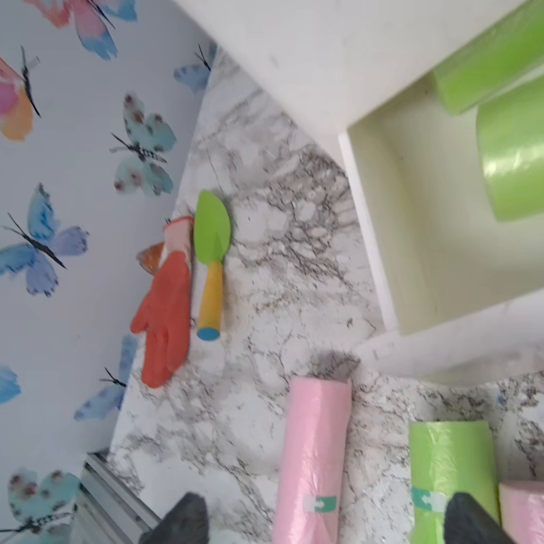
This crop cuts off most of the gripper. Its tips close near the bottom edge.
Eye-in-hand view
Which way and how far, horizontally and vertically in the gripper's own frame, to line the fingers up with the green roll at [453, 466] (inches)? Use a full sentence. In the gripper's own frame, pointing the fingers straight at the green roll at [453, 466] calls for a shift of 3.1in right and 3.0in down.
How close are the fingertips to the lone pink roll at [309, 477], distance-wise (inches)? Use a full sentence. Right now, the lone pink roll at [309, 477] is 7.0in from the gripper tips.
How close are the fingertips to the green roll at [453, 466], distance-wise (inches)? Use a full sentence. Right now, the green roll at [453, 466] is 5.5in from the gripper tips.
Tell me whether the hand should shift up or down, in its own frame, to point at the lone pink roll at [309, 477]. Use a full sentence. To aim directly at the lone pink roll at [309, 477], the end effector must shift, in its own frame, down.
